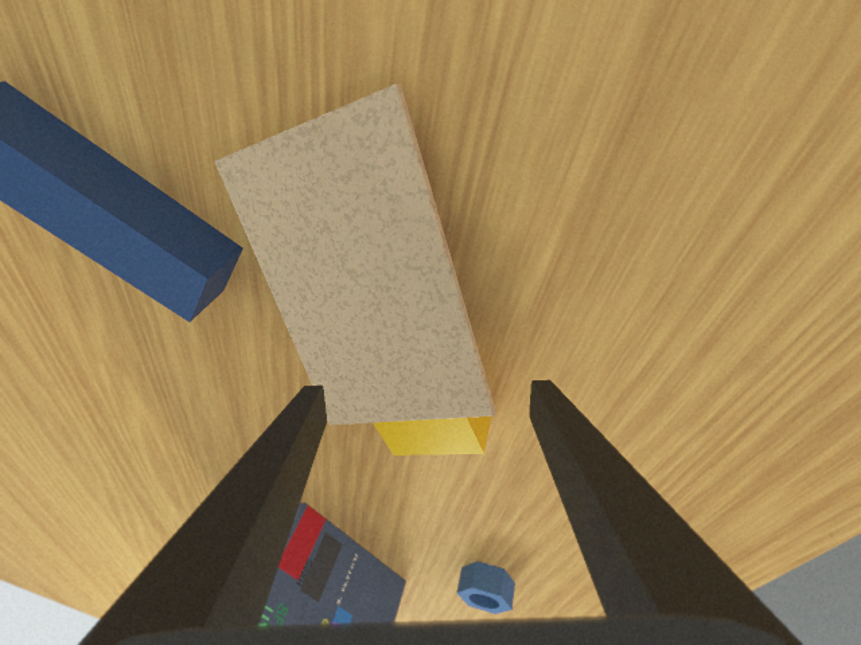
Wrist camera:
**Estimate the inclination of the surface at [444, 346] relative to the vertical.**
Approximately 76°

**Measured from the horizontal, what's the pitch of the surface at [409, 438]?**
Approximately 0°

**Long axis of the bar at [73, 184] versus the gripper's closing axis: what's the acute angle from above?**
Approximately 36°

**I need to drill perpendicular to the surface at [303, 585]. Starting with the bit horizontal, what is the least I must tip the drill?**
Approximately 0°

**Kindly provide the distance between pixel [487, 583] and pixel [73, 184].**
Approximately 298 millimetres

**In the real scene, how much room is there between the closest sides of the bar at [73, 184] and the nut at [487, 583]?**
Approximately 233 millimetres

